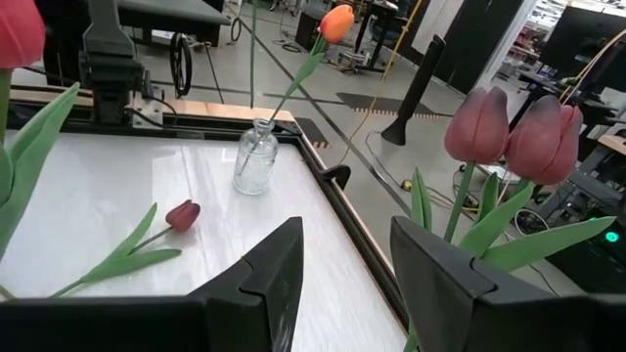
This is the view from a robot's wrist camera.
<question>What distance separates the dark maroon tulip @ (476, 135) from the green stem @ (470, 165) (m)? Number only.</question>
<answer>0.019</answer>
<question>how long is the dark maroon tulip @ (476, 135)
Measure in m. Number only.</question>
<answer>0.042</answer>
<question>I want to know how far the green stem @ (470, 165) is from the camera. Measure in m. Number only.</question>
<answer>0.183</answer>
